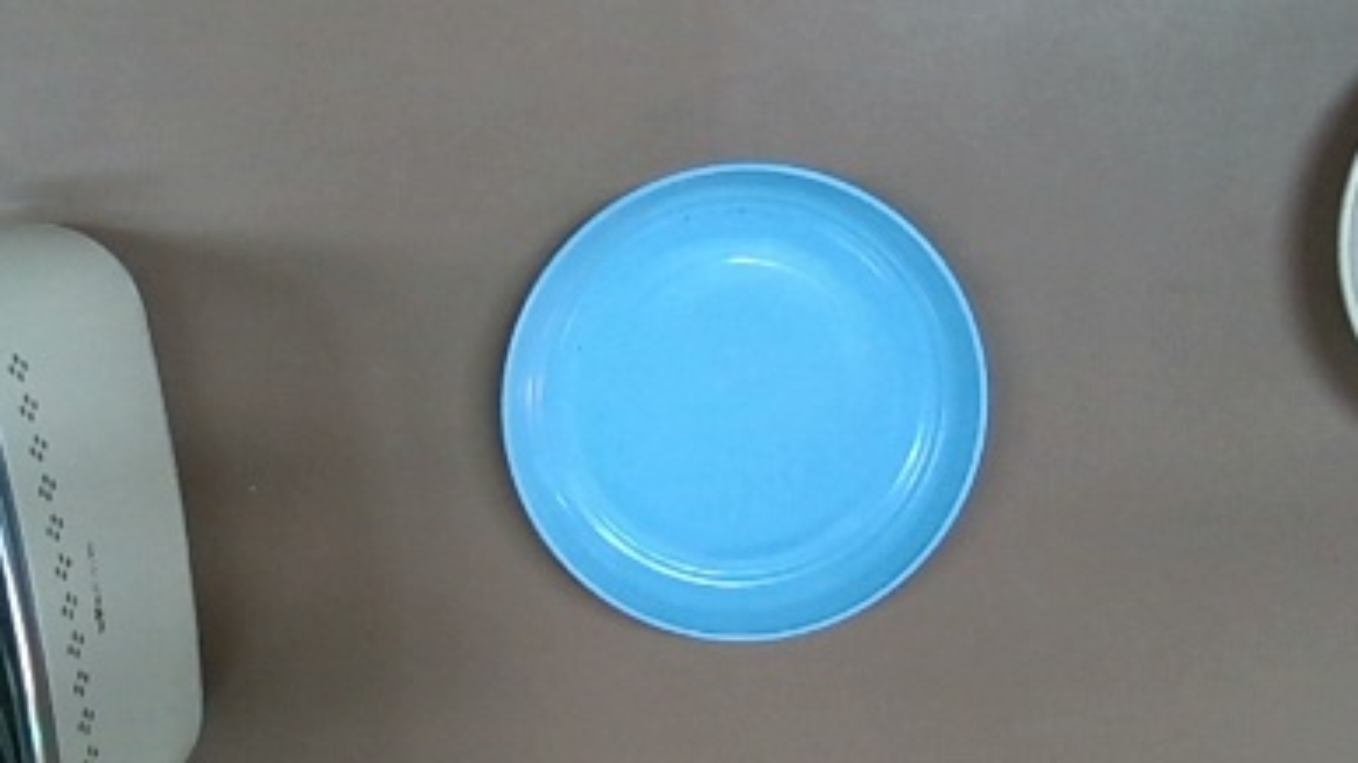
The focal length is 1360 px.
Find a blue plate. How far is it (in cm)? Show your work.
Pixel: (743, 418)
Edges: (505, 402), (985, 402)
Size in the image = 985 − 505 = 480 px
True size ≈ 19.8 cm
Distance = focal length × true size / size in the image = 1360 × 19.8 / 480 = 56.1 cm
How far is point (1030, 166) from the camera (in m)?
0.567
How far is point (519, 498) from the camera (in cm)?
56.1
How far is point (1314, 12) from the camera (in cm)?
55.8
